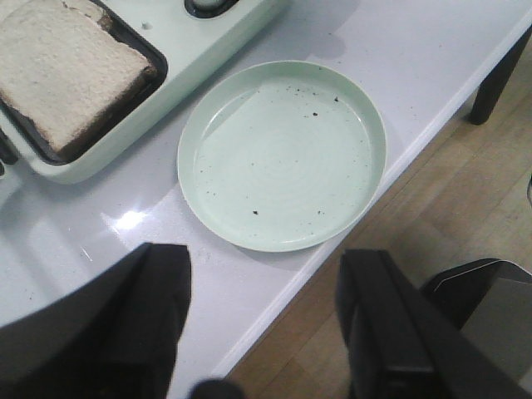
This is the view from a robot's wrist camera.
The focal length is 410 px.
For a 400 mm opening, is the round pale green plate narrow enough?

yes

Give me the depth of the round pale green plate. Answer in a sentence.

The scene depth at the round pale green plate is 375 mm.

